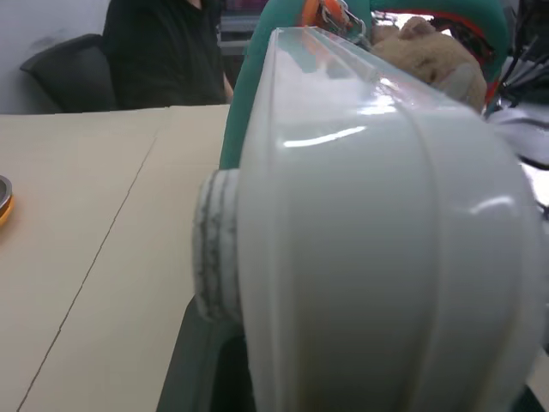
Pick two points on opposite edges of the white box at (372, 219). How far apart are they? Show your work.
Real size ≈ 4.2 cm
Endpoints: (238, 219), (540, 219)
Size in the image = 540 - 238 = 302 px
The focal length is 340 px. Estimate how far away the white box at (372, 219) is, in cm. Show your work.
Distance from the camera = focal length × real size / size in the image = 340 × 4.2 / 302 = 4.7 cm
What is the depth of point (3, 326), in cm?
31.4
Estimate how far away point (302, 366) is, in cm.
4.8
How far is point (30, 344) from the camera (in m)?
0.301
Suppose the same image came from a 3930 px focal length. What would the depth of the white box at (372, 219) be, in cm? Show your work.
Distance from the camera = focal length × real size / size in the image = 3930 × 4.2 / 302 = 54.7 cm
